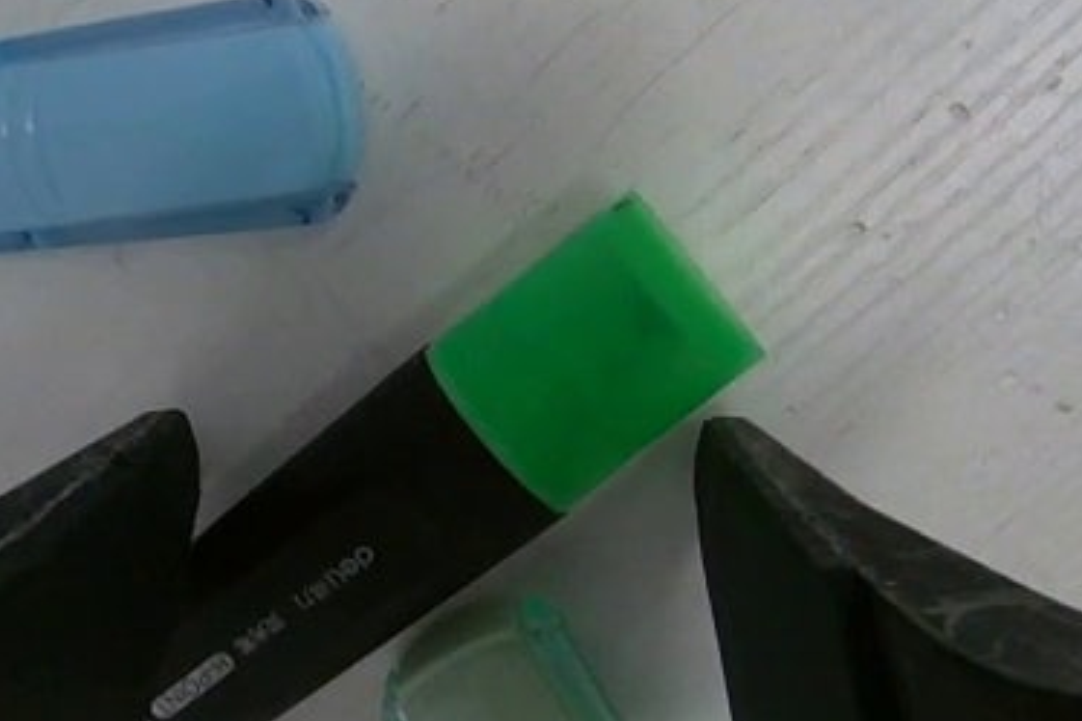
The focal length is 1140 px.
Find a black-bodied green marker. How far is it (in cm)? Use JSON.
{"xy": [608, 340], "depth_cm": 13.1}
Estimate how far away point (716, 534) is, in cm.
12.8
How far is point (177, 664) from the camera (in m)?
0.14
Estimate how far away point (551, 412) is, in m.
0.13
